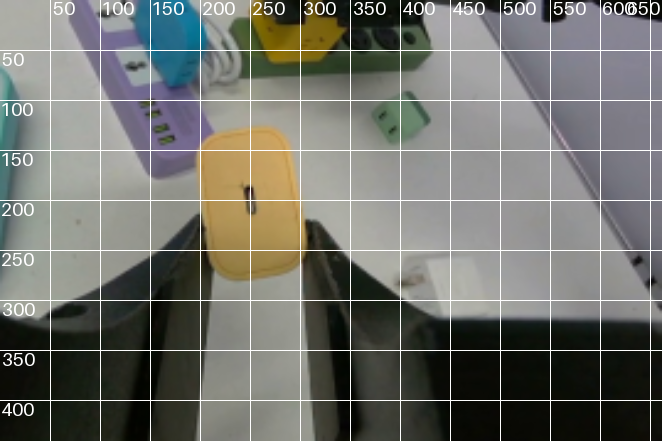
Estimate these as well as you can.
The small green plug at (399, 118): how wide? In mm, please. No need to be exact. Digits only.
48
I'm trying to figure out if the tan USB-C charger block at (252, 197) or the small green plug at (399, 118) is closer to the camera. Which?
tan USB-C charger block
